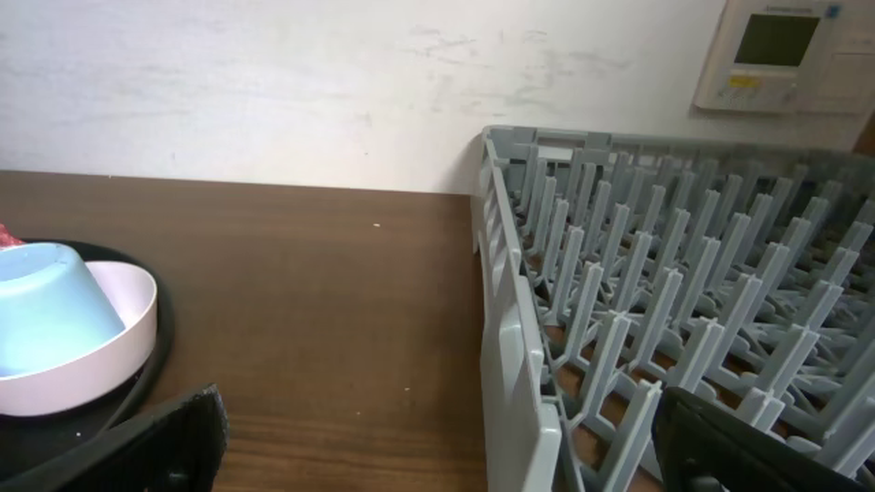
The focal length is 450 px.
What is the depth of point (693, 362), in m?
0.263
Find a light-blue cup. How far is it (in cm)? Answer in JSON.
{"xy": [59, 319], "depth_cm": 26.5}
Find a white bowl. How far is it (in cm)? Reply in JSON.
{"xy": [37, 394], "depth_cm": 25.8}
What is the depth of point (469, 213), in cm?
57.3
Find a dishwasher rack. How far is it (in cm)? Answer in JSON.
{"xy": [663, 246], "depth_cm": 41.6}
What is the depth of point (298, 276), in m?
0.431
